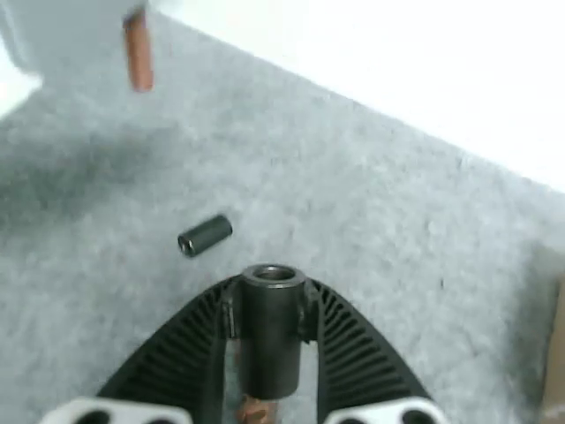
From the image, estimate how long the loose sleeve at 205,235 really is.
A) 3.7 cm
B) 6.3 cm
A)
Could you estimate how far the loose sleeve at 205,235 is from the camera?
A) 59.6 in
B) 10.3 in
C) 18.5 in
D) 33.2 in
B)
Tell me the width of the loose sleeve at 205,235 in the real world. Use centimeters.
1.7 cm
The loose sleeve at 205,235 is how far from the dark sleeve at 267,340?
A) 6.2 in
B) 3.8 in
A)
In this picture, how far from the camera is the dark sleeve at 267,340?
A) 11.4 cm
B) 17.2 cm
A)
